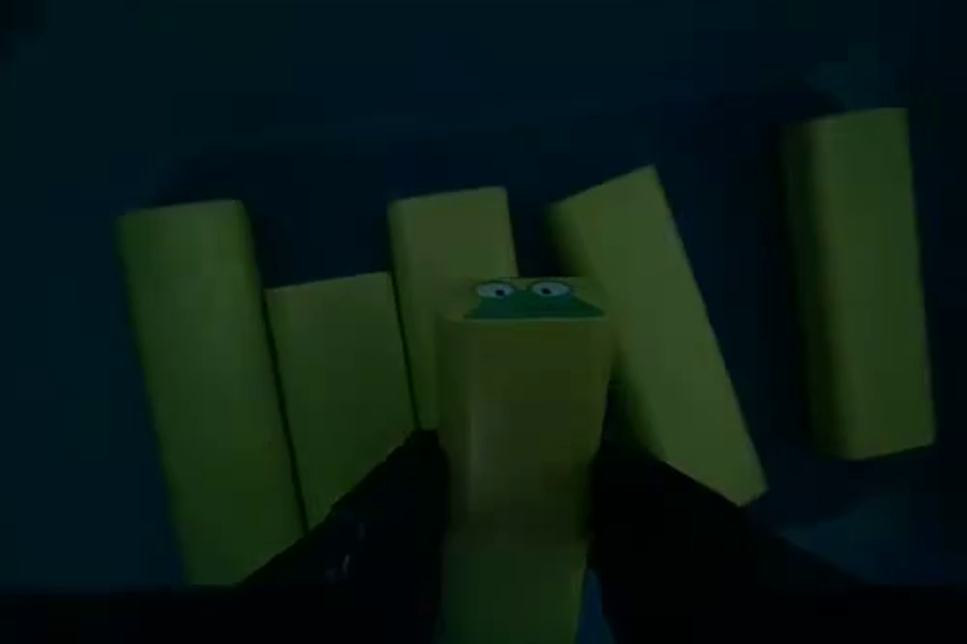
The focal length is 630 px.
> Measure the lime yellow-green block at pixel x=846, y=150 for me, longest side. In cm, please. Digits only.
7.5
> What distance is the lime-green rectangular block at pixel x=185, y=243 from the camera at in cm? Digits only.
11.5
> The lime yellow-green block at pixel x=846, y=150 is how far from the camera in cm? Digits only.
13.3
